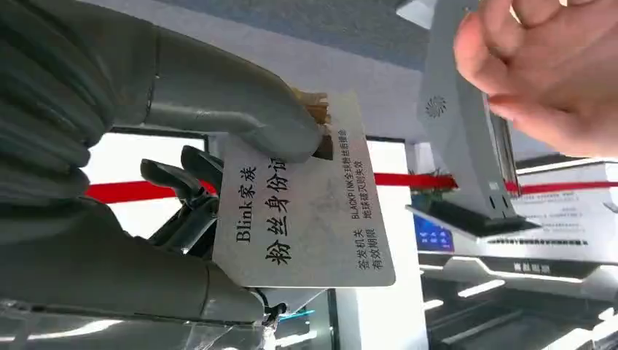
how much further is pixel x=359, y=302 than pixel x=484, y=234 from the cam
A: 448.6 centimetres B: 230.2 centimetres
B: 230.2 centimetres

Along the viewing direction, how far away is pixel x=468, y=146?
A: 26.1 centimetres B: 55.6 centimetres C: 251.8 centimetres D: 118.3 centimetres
D: 118.3 centimetres

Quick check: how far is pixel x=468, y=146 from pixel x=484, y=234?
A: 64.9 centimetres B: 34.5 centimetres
B: 34.5 centimetres

